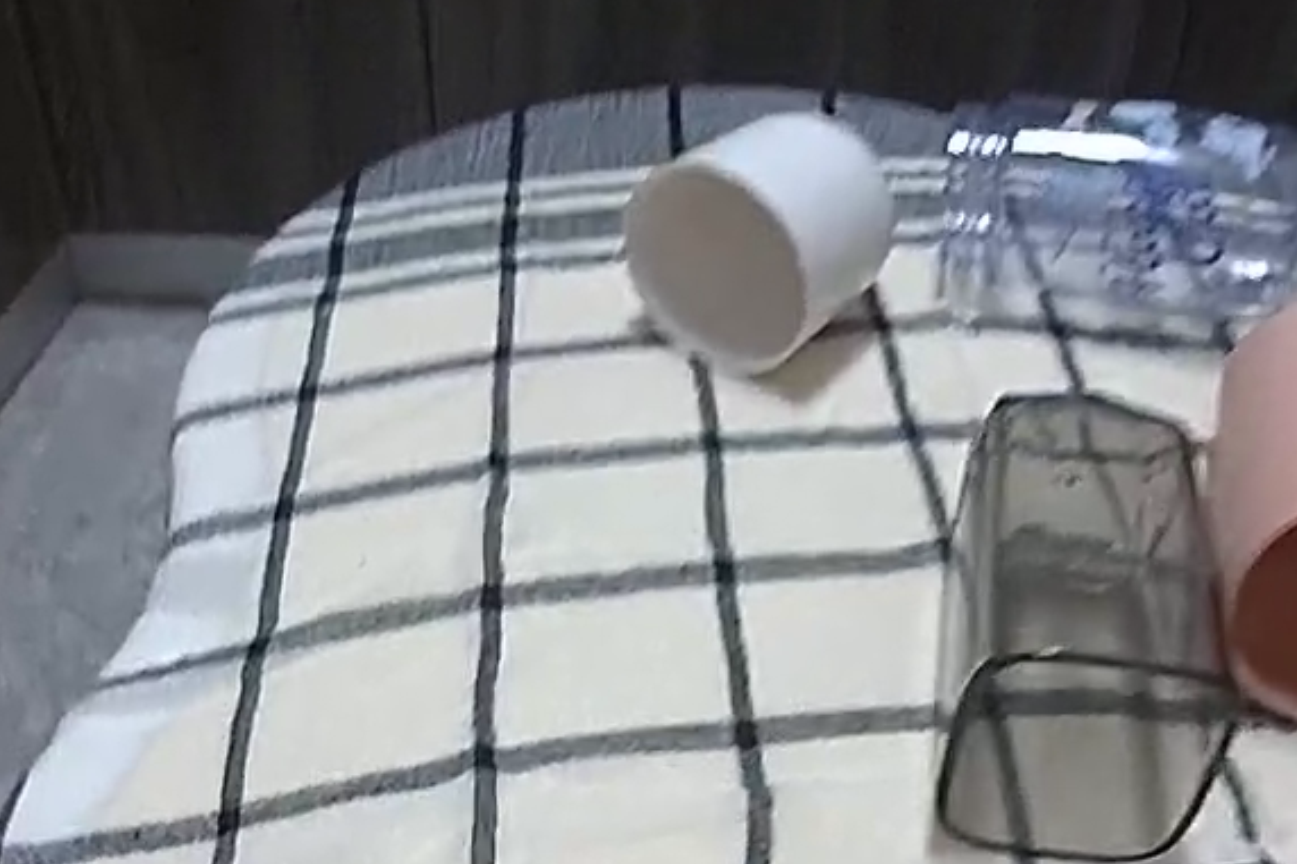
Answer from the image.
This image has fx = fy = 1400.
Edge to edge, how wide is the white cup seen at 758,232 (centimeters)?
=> roughly 8.4 centimeters
